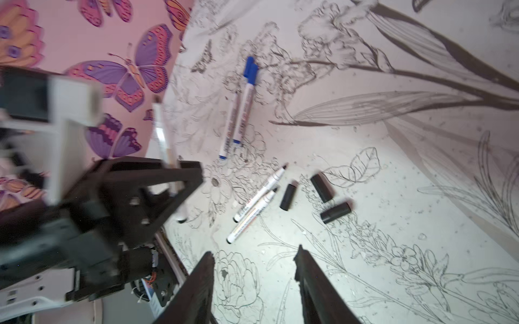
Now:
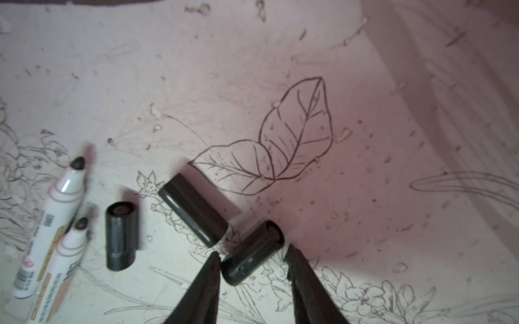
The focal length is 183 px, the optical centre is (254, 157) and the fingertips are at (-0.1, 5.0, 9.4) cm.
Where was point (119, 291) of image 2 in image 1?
[271, 231]
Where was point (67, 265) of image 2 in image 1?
[263, 206]
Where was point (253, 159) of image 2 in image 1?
[347, 173]
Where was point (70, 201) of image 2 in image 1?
[276, 180]
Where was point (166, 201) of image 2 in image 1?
[309, 185]
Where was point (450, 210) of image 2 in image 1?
[441, 204]
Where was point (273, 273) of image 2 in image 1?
[351, 230]
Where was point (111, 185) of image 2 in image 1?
[289, 178]
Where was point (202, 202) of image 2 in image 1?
[324, 185]
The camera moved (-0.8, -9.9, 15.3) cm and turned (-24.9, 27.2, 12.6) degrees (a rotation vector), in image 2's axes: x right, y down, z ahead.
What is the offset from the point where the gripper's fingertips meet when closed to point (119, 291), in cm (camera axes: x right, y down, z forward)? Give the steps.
In image 1: (271, 231)
Lens distortion: small
Without the rotation = (271, 231) rotated by (24.9, -27.2, -12.6) degrees = (189, 153)
Disparity in y = 153 − 291 = -138 px
Pixels from centre = 153 − 157 = -4 px
Depth = (focal length × move down − pixels from centre × move ahead) ÷ disparity = (183 × (-9.9) − (-4) × 15.3) ÷ (-138) = (-1811.7 − (-61.2)) ÷ (-138) = -1750.5 ÷ (-138) = 12.7 cm
Right of the camera ≈ -9.4 cm
Down from the camera ≈ 8.7 cm
From the fingertips = (right, down, depth) − fingertips = (-9.4, 8.7, 12.7) − (-0.1, 5.0, 9.4) = (-9.3, 3.7, 3.3) cm
Between the fingers? no
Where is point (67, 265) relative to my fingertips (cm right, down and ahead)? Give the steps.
In image 1: (263, 206)
Lens distortion: small
Without the rotation = (263, 206) rotated by (24.9, -27.2, -12.6) degrees = (173, 132)
Disparity in y = 132 − 265 = -133 px
Pixels from centre = 132 − 157 = -25 px
Depth = (focal length × move down − pixels from centre × move ahead) ÷ disparity = (183 × (-9.9) − (-25) × 15.3) ÷ (-133) = (-1811.7 − (-382.5)) ÷ (-133) = -1429.2 ÷ (-133) = 10.7 cm
Right of the camera ≈ -11.0 cm
Down from the camera ≈ 5.9 cm
From the fingertips = (right, down, depth) − fingertips = (-11.0, 5.9, 10.7) − (-0.1, 5.0, 9.4) = (-10.9, 0.9, 1.3) cm
Between the fingers? no
